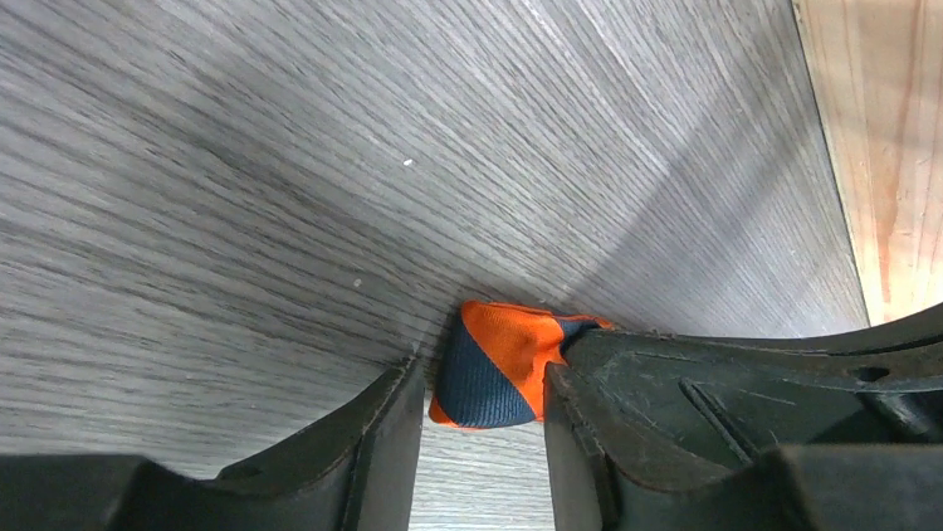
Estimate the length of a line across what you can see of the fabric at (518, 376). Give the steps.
Real size ≈ 3.3 cm
Edge pixels: (512, 424), (528, 308)
Size in pixels = sqrt((528 - 512)^2 + (424 - 308)^2) = 117 px
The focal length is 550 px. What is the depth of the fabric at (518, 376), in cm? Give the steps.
Distance = focal length * real size / size in pixels = 550 * 3.3 / 117 = 15.5 cm
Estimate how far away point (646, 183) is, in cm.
17.5
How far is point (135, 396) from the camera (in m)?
0.11
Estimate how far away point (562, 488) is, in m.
0.11
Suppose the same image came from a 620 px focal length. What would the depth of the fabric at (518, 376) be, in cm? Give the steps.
Distance = focal length * real size / size in pixels = 620 * 3.3 / 117 = 17.5 cm
